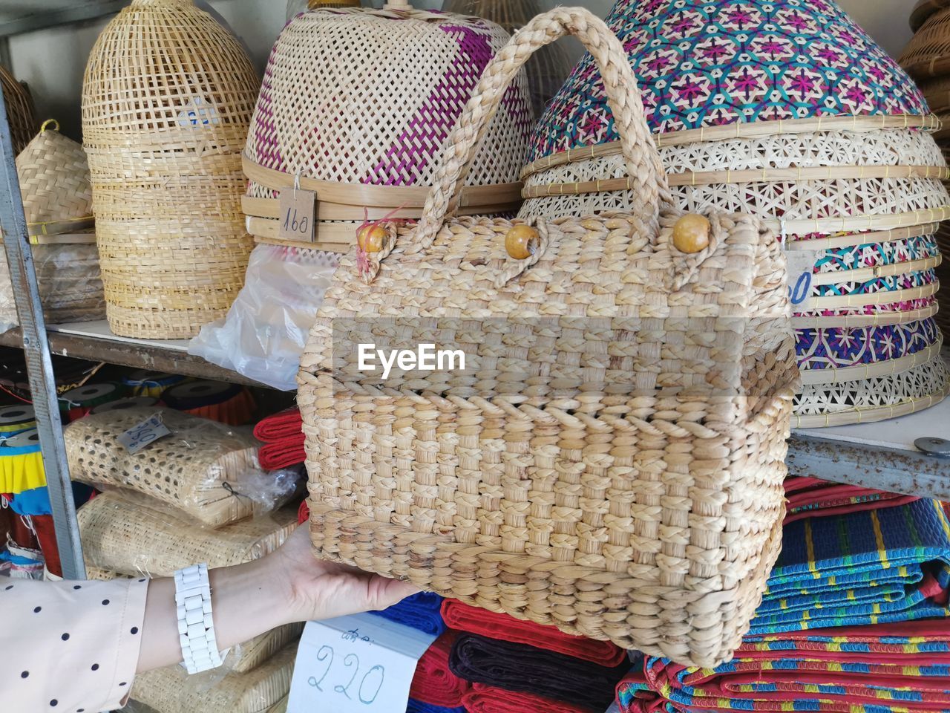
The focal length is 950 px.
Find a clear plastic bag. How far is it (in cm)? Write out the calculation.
Pixel: (270, 315)
Edges: (234, 370), (314, 250)
Size in the image = √((314 − 234)² + (370 − 250)²) = 144 px
Real size ≈ 13.1 cm
Depth = focal length × real size ÷ size in the image = 950 × 13.1 ÷ 144 = 86.4 cm
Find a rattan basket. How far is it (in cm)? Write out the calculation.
Pixel: (545, 407)
Edges: (454, 136), (687, 664)
Size in the image = √((687 − 454)² + (664 − 136)²) = 577 px
Real size ≈ 36.8 cm
Depth = focal length × real size ÷ size in the image = 950 × 36.8 ÷ 577 = 60.6 cm
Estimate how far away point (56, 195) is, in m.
1.128
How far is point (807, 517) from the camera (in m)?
0.745
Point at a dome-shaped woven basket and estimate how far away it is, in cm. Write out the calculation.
Pixel: (61, 226)
Edges: (44, 124), (75, 319)
Size in the image = √((75 − 44)² + (319 − 124)²) = 197 px
Real size ≈ 23.5 cm
Depth = focal length × real size ÷ size in the image = 950 × 23.5 ÷ 197 = 113.3 cm
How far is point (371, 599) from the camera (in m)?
0.795
